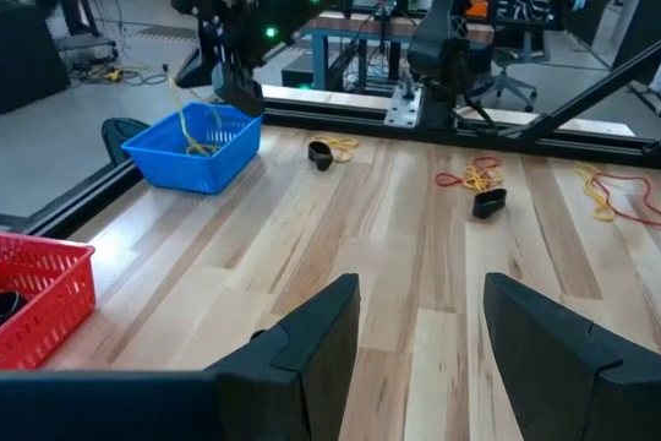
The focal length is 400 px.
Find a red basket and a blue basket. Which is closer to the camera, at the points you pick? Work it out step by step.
Red basket: at (43, 265), depth ≈ 32.2 cm
Blue basket: at (176, 170), depth ≈ 45.5 cm
Depths: 32.2 < 45.5
Closer to the camera: red basket
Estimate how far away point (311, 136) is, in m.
0.626
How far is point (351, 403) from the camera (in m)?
0.281
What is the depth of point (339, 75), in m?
2.043
